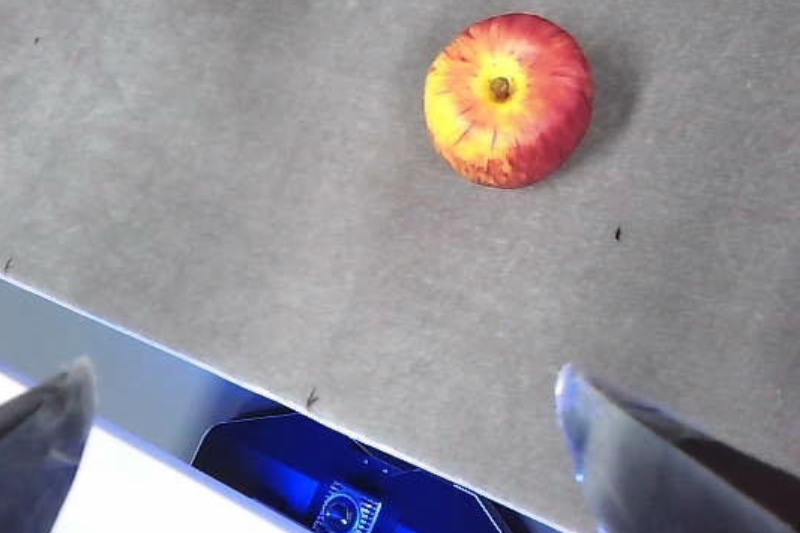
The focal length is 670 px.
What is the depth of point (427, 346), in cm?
32.1
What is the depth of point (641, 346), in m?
0.29
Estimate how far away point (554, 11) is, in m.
0.34
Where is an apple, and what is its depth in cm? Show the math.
Location: (508, 93)
Edges: (508, 14), (508, 186)
Apparent size = 186 - 14 = 172 px
Real size ≈ 7.1 cm
Distance = focal length · real size / apparent size = 670 · 7.1 / 172 = 27.7 cm
